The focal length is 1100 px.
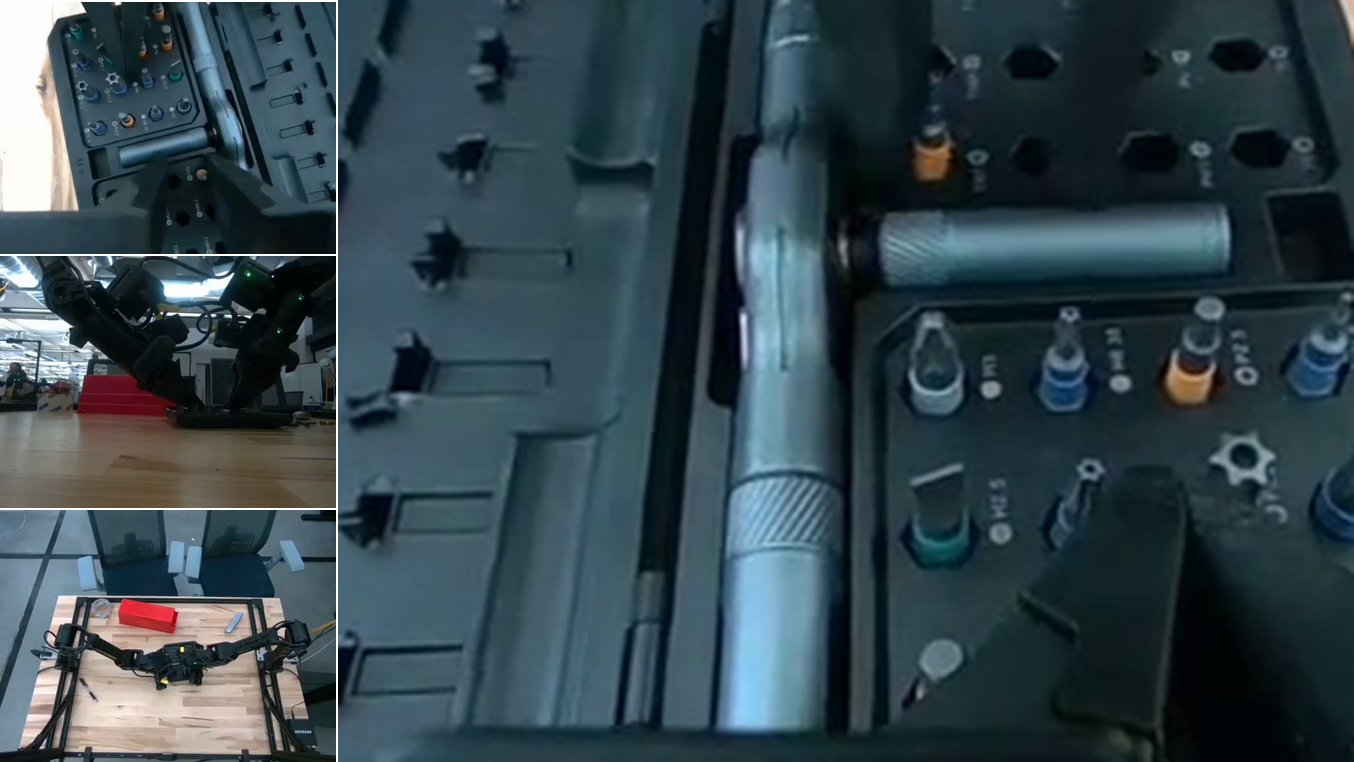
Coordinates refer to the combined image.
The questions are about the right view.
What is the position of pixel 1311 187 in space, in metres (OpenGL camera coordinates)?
(0.061, 0.026, -0.135)

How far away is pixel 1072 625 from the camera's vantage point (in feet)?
0.231

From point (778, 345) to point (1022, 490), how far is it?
3.2 centimetres

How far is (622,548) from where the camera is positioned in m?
0.124

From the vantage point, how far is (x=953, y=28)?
0.518 ft

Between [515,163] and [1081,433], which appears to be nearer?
[1081,433]

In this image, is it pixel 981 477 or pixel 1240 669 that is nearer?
pixel 1240 669

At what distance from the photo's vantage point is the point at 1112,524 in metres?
0.088

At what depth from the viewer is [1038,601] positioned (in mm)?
75

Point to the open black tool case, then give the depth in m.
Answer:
(366, 264), 0.155 m

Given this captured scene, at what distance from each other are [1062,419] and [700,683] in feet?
0.157

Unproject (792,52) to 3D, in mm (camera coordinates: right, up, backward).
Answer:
(-7, 44, -149)

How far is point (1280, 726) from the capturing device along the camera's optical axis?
2.51 inches

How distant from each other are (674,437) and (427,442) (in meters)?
0.030

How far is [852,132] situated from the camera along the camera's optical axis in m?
0.141

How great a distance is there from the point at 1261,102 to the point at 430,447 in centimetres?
11.6

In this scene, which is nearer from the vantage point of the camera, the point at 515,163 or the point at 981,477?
the point at 981,477

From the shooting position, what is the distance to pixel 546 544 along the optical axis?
0.130 meters
